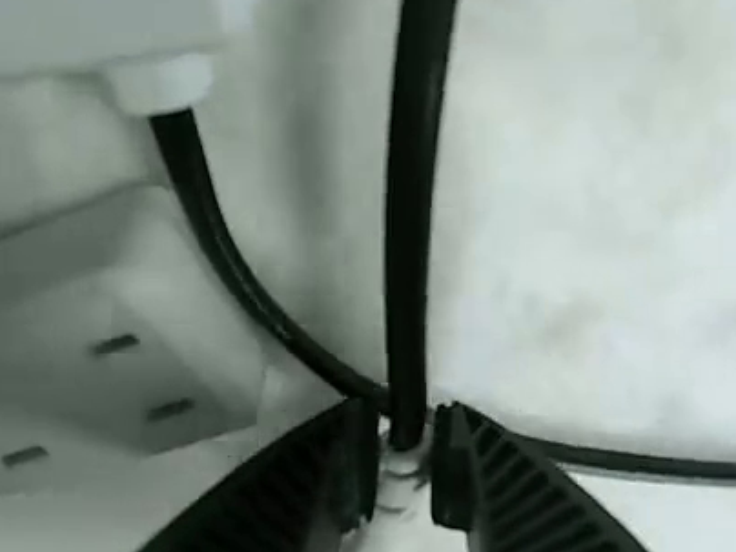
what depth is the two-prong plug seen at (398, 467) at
Around 12.7 cm.
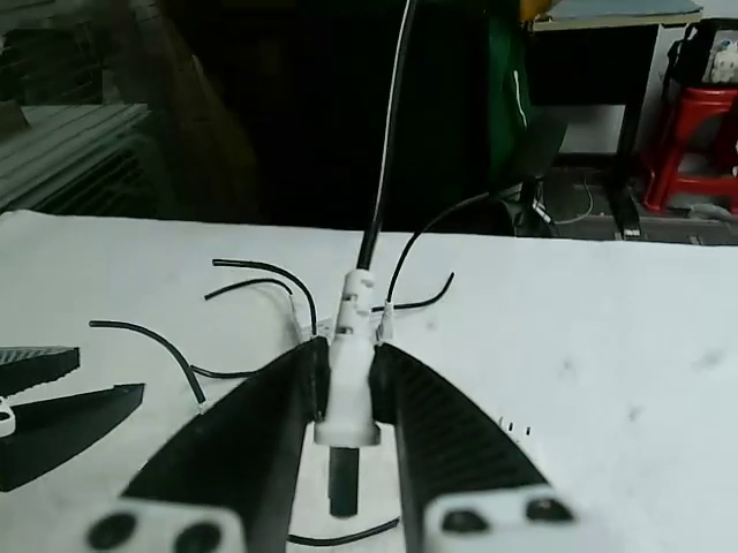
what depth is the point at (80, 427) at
Around 22.0 cm.
